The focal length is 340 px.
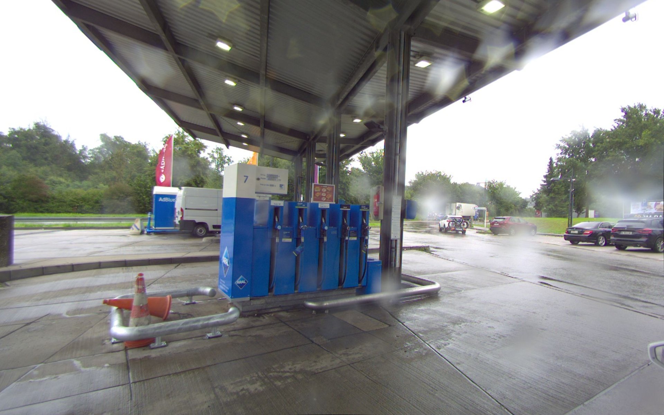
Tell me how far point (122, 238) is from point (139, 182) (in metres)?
28.7

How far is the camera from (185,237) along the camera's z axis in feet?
51.6

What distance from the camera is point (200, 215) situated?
56.6ft

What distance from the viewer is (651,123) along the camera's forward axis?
138 feet

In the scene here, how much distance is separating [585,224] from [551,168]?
100 feet

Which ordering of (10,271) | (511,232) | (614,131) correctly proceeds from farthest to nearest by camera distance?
(614,131)
(511,232)
(10,271)

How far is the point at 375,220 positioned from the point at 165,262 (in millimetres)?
5661

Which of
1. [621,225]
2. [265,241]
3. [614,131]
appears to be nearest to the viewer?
[265,241]

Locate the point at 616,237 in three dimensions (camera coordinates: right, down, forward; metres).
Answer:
(14.32, 1.35, 17.31)

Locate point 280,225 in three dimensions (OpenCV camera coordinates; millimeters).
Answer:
(-786, 216, 4963)

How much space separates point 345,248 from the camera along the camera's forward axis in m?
5.60

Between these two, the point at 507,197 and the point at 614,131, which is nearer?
the point at 614,131

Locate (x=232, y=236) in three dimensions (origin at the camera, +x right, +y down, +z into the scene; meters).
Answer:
(-1.36, 0.34, 4.57)

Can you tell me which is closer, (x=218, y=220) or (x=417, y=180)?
(x=218, y=220)

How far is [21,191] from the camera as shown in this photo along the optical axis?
34.1 meters

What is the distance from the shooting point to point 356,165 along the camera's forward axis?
216ft

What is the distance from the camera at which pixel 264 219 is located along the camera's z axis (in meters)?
4.87

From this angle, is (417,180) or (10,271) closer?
(10,271)

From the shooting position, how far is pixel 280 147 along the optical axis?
22874mm

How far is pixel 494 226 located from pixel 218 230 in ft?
99.1

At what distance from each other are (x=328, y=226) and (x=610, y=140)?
5289 cm

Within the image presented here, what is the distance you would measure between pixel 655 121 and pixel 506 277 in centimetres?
4839

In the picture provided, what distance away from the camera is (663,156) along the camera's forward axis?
1585 inches
